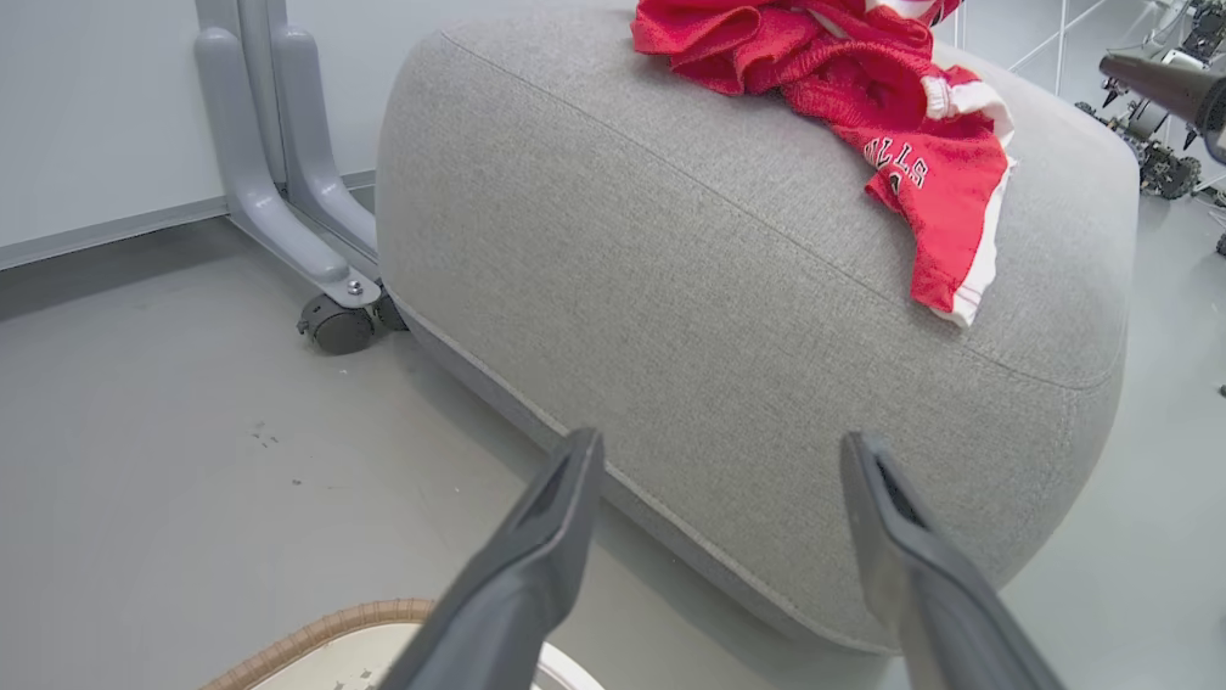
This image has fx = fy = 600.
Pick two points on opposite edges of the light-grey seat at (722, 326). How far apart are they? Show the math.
Real span ≈ 53.8 cm
Edge pixels: (387, 283), (1119, 378)
Apparent span = √((1119 - 387)² + (378 - 283)²) = 738 px
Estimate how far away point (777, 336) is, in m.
0.332
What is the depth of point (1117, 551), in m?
0.757
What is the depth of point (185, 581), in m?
0.414
